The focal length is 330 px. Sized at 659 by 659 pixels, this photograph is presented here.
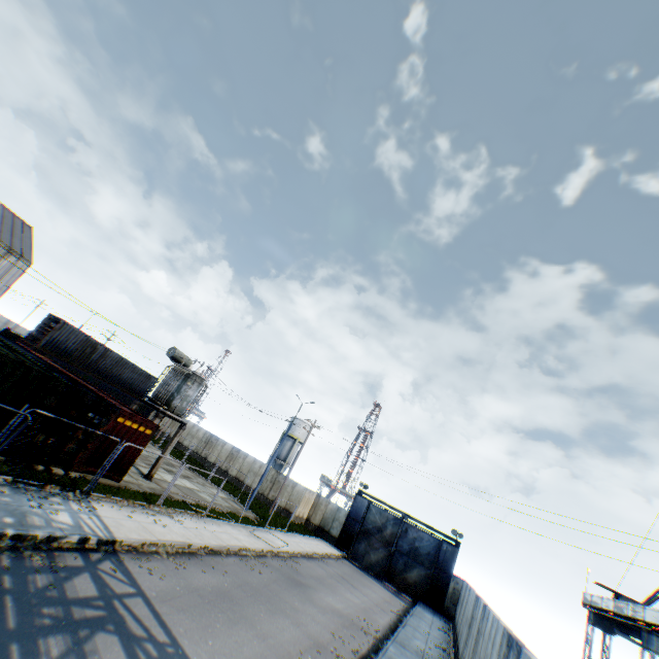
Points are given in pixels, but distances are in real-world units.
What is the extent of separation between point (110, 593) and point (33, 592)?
180 cm

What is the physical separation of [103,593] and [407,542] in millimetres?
32099

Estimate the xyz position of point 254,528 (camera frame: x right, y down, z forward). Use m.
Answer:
(-5.03, 13.43, 22.20)

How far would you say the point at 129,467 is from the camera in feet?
53.3

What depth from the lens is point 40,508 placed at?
31.1 ft

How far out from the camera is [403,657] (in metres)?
13.9

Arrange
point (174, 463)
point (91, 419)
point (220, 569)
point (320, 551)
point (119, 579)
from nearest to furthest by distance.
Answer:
point (119, 579), point (220, 569), point (91, 419), point (320, 551), point (174, 463)

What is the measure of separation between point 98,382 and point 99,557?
25.7 m

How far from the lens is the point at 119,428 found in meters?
15.4

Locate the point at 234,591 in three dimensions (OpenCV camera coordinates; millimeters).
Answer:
(-3408, 9376, 11789)

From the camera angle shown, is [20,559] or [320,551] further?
[320,551]

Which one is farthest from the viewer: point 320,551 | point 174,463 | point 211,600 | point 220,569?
point 174,463

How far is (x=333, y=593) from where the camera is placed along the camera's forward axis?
1822cm

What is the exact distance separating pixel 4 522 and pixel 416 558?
1339 inches

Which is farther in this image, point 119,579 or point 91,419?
point 91,419

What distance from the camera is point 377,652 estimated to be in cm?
1351

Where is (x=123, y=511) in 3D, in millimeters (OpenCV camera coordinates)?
(-8013, 7054, 12789)

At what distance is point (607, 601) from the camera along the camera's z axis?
75.9 ft

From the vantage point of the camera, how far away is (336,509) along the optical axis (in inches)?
1435

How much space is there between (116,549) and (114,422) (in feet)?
20.9

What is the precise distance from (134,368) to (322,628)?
104 feet

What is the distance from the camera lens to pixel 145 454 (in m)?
26.9

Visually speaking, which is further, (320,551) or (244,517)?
(320,551)
